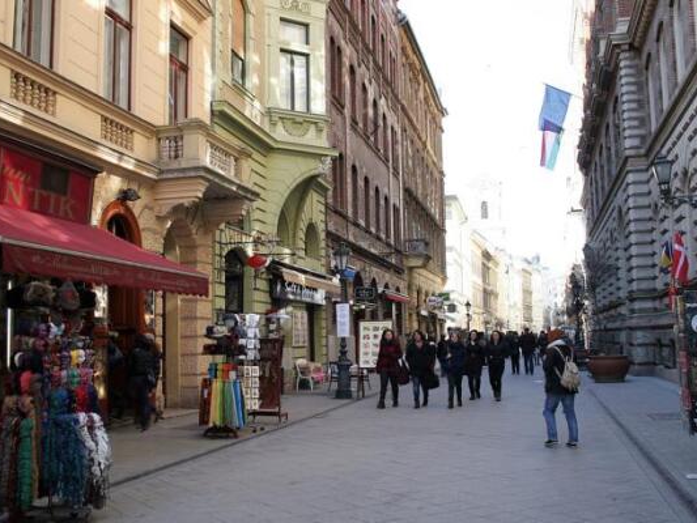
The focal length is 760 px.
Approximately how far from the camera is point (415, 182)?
48.1 m

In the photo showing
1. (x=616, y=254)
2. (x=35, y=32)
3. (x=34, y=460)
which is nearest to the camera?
(x=34, y=460)

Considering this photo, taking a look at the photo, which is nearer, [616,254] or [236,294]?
[236,294]

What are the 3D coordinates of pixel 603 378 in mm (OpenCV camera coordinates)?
(8145, 3740, 24440)

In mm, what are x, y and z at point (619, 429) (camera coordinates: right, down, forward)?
(4661, 2895, 13177)

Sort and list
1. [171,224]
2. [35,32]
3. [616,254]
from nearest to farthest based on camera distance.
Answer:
[35,32] → [171,224] → [616,254]

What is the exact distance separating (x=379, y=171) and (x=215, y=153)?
21536 mm

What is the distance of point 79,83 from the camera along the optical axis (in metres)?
12.6

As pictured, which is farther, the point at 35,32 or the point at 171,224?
the point at 171,224

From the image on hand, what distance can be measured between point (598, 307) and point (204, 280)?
3741cm

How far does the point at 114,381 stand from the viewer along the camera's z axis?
566 inches

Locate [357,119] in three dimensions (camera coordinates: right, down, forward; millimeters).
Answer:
(373, -5807, 31253)

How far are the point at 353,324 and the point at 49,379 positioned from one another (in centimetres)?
2519

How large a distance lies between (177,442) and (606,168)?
3253cm

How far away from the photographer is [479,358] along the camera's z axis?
19.2 metres

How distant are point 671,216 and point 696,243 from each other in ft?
9.04

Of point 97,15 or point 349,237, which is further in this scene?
point 349,237

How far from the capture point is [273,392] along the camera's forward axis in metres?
14.7

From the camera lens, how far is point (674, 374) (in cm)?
2295

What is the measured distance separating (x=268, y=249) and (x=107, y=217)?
765cm

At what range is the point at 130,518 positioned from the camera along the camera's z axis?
7140mm

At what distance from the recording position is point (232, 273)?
19.3m

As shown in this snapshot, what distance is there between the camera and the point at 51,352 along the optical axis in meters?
7.11
